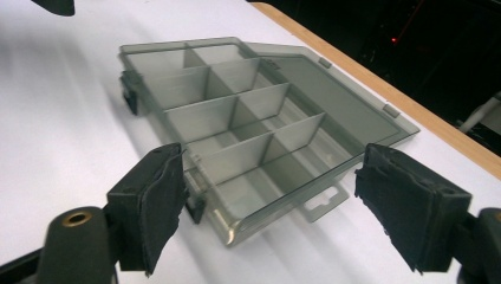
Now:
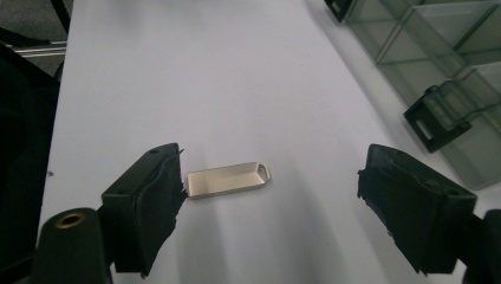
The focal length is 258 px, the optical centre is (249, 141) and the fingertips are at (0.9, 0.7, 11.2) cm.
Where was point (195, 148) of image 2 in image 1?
out of view
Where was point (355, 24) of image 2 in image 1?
[147, 116]
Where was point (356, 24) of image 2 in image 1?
[148, 116]
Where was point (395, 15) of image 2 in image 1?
[158, 115]
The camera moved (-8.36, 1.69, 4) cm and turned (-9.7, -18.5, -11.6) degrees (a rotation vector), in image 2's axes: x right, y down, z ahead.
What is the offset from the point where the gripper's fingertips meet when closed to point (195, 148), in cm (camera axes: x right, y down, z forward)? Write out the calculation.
In image 1: out of view, so can't triangulate
Estimated depth ≈ 13.4 cm
Right of the camera = (x − centre x) × depth / focal length = (195 − 249) × 13.4 / 258 = -2.8 cm
Down from the camera = (y − centre y) × depth / focal length = (148 − 141) × 13.4 / 258 = 0.4 cm
From the fingertips = (right, down, depth) − fingertips = (-2.8, 0.4, 13.4) − (0.9, 0.7, 11.2) = (-3.7, -0.3, 2.2) cm
Between the fingers? no
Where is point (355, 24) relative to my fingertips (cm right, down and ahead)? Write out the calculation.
In image 1: (147, 116)
Lens distortion: small
Without the rotation = (147, 116) rotated by (9.7, 18.5, 11.6) degrees = (244, 63)
Disparity in x = 244 − 355 = -111 px
Pixels from centre = 244 − 249 = -5 px
Depth = (focal length × move right − pixels from centre × move ahead) / disparity = (258 × (-8.36) − (-5) × 4) / (-111) = (-2156.88 − (-20)) / (-111) = -2136.88 / (-111) = 19.3 cm
Right of the camera ≈ 7.9 cm
Down from the camera ≈ -8.9 cm
From the fingertips = (right, down, depth) − fingertips = (7.9, -8.9, 19.3) − (0.9, 0.7, 11.2) = (7.0, -9.6, 8.1) cm
Between the fingers? no
